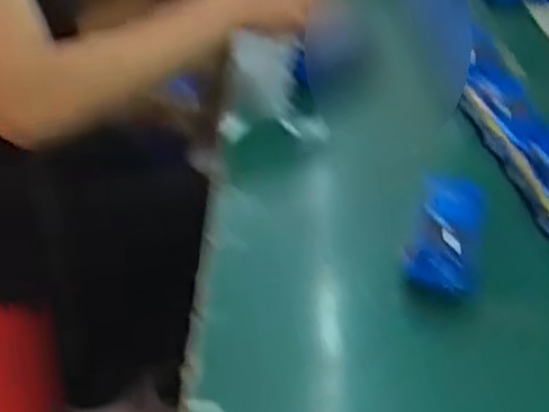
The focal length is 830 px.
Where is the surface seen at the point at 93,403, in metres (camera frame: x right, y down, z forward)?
(-0.245, 0.269, 1.146)

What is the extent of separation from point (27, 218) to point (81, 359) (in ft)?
0.781

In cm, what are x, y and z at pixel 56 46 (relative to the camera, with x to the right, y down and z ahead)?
(-18.5, -13.5, 72.6)

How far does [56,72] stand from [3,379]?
0.501 meters

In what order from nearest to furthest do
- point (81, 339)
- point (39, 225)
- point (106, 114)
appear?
point (106, 114) → point (39, 225) → point (81, 339)

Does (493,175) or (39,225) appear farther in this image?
(39,225)

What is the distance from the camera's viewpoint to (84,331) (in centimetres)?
107.6

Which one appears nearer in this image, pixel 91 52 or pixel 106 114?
pixel 91 52

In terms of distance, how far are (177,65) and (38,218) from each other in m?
0.266

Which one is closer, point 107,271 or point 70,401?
point 107,271

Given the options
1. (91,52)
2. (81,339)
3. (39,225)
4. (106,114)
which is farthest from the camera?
(81,339)

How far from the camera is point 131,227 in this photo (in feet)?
3.189

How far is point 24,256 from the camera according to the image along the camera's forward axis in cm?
99.8

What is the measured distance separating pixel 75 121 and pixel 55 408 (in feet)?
1.565

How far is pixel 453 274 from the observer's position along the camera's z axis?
56.5 centimetres

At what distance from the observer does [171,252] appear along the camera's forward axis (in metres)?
1.009

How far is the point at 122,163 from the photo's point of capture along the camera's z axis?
0.909 m

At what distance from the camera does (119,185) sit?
3.020 feet

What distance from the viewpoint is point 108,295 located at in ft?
3.421

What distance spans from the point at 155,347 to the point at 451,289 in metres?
0.604

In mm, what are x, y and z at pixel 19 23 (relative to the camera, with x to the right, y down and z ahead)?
(-206, -148, 695)

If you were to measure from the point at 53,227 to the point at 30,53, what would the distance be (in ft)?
0.955

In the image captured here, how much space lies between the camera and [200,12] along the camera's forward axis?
75.1 centimetres
